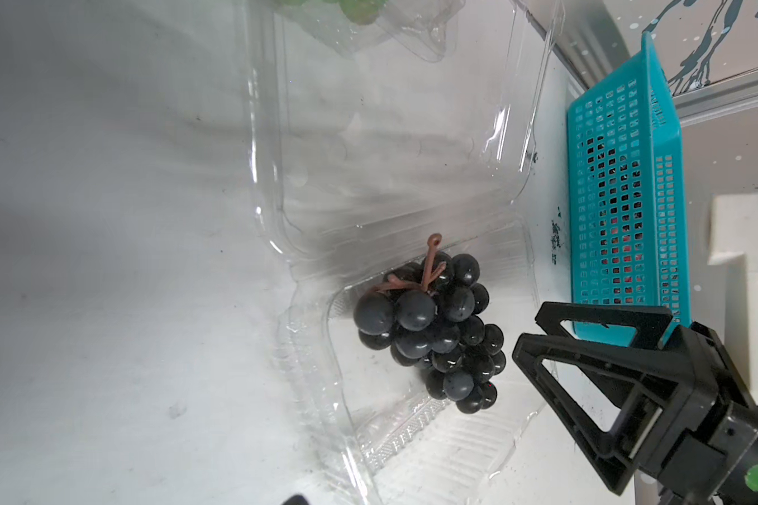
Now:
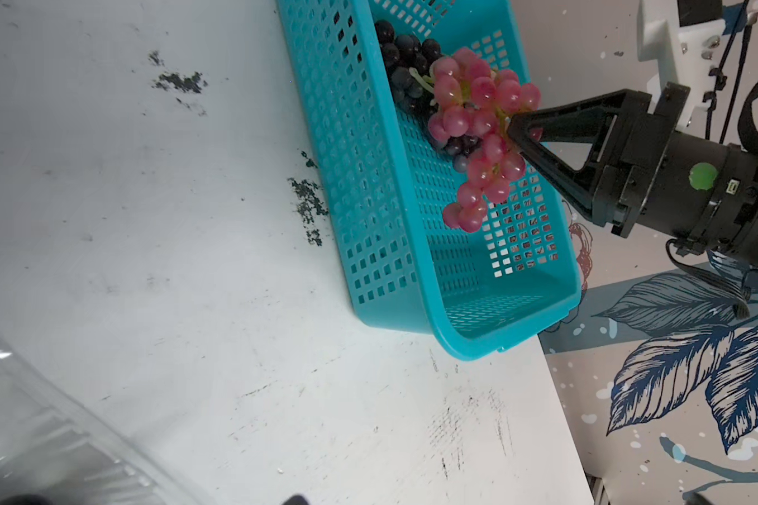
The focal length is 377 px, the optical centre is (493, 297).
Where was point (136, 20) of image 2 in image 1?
[525, 121]
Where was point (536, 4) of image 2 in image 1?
[694, 150]
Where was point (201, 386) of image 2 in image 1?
[511, 318]
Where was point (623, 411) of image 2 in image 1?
hidden
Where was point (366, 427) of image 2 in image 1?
hidden
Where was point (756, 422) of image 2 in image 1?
out of view
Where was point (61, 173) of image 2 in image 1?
[498, 189]
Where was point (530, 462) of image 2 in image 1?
hidden
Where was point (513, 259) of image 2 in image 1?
hidden
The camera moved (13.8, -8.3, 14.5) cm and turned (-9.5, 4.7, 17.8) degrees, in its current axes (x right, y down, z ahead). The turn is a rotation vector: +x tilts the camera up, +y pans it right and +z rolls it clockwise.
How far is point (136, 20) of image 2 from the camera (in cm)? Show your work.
Match in image 1: (525, 121)
Lens distortion: small, but non-square pixels can throw off triangulation
Depth ≈ 20.8 cm
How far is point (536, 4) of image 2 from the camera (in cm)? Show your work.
Match in image 1: (694, 150)
Lens distortion: small, but non-square pixels can throw off triangulation
Depth ≈ 48.2 cm
